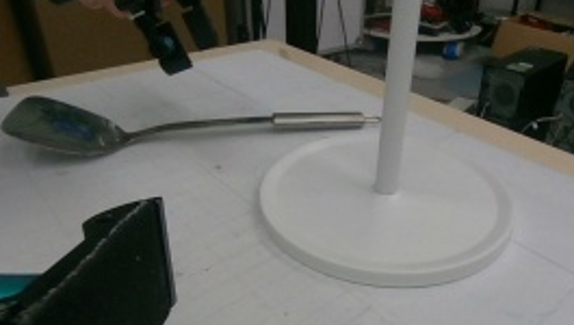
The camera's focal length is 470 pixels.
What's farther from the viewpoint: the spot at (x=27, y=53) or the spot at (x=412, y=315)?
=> spot at (x=27, y=53)
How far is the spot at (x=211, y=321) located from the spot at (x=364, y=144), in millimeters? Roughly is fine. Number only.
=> 243
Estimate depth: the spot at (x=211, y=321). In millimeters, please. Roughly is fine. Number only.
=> 283
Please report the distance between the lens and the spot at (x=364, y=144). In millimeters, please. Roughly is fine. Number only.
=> 460
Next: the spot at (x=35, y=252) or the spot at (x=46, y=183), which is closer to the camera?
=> spot at (x=35, y=252)
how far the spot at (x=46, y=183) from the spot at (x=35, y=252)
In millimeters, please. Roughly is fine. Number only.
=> 100
